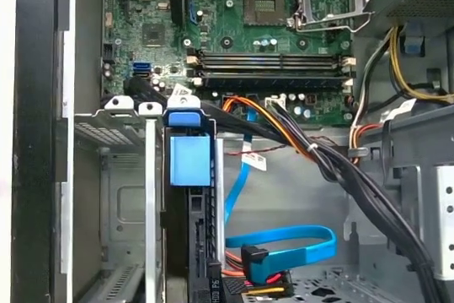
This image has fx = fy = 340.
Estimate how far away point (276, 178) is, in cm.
34.0
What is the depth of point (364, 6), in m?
0.308
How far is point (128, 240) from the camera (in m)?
0.325
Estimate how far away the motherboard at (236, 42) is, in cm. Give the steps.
True span ≈ 24.2 cm
Edge pixels: (104, 42), (350, 42)
Span in the image = 350 − 104 = 246 px
Depth = focal length × true span / span in the image = 340 × 24.2 / 246 = 33.4 cm
